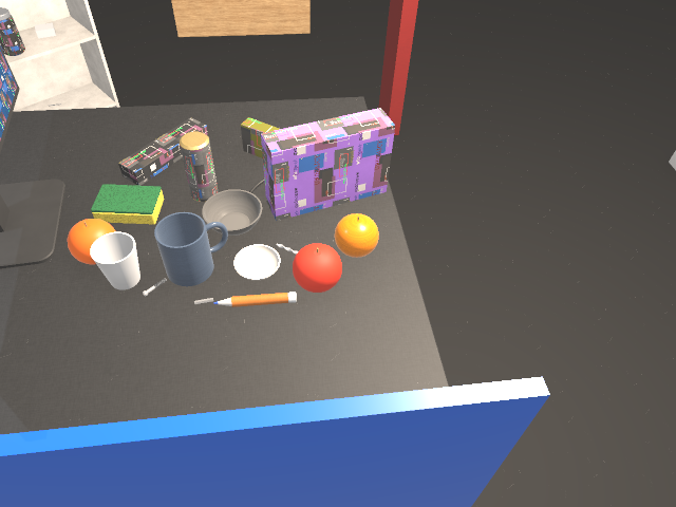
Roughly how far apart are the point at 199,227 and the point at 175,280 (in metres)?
0.098

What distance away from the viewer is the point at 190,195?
107.3 centimetres

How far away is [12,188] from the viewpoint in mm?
1054

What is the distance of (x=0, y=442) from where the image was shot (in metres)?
0.479

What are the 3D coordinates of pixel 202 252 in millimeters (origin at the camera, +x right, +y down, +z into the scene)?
(-222, -1, 888)

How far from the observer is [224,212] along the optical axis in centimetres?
103.5

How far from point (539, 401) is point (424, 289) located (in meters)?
1.280

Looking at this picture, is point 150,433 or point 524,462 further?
point 524,462

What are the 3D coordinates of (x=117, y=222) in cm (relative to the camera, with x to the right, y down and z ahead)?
(-41.2, -5.8, 101.3)

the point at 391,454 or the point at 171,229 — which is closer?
the point at 391,454

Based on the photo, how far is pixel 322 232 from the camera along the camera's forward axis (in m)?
1.019

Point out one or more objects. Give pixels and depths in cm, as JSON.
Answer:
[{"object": "cup", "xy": [114, 251], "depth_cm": 91.3}, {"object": "marker", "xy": [259, 299], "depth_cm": 89.1}, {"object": "sponge", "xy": [128, 204], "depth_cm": 100.4}, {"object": "bowl", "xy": [232, 210], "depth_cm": 104.0}]

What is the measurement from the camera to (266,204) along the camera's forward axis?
3.494ft

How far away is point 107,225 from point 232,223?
0.219 metres

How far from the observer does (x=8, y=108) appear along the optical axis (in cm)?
105.1

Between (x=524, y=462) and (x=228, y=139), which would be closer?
(x=228, y=139)

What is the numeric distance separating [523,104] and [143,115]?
1.931 metres

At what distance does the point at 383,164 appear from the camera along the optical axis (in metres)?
1.040
